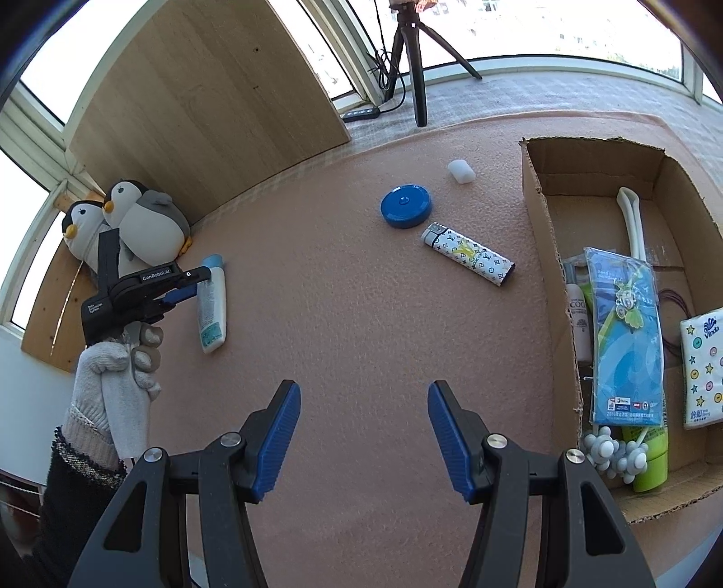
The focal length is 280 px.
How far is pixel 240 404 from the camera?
25.8 cm

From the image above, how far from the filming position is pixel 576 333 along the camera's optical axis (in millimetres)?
137

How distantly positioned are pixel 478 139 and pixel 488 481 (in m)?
0.34

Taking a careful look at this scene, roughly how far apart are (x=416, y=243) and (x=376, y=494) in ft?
0.69

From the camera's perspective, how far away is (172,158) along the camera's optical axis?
371 millimetres

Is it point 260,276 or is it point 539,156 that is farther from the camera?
point 260,276

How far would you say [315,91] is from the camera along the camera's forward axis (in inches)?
11.76

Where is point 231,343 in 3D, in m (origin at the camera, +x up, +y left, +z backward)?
(-0.034, 0.152, -0.297)

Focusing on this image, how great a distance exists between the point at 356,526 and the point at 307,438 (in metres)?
0.08

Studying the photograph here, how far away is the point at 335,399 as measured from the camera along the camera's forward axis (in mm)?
217

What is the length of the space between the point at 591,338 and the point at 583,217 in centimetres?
11.7

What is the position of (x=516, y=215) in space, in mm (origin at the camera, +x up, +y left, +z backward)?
(87, -137, -210)

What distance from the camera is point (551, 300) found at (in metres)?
0.16

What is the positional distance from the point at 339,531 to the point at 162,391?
0.33 m

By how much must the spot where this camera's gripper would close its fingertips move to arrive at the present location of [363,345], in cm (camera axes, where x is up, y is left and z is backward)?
(1.1, 0.1, -9.7)

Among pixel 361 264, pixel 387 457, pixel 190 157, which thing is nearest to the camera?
pixel 387 457

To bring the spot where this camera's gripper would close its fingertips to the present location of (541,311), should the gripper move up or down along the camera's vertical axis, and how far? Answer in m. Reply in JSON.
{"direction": "up", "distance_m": 0.038}

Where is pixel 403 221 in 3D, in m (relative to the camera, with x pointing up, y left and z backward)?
(0.085, -0.037, -0.247)

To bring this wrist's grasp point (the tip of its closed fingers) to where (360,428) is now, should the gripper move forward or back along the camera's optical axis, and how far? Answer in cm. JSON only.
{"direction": "forward", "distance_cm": 7.1}

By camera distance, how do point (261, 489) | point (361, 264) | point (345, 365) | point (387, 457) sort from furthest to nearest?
point (361, 264) → point (345, 365) → point (387, 457) → point (261, 489)

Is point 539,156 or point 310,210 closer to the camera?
point 539,156

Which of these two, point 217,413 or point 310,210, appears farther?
point 310,210

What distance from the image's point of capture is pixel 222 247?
0.40 meters

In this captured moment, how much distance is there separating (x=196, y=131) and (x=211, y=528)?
525 mm

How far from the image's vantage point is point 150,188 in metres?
0.42

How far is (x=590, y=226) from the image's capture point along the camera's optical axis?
0.17 m

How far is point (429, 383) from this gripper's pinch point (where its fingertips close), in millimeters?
80
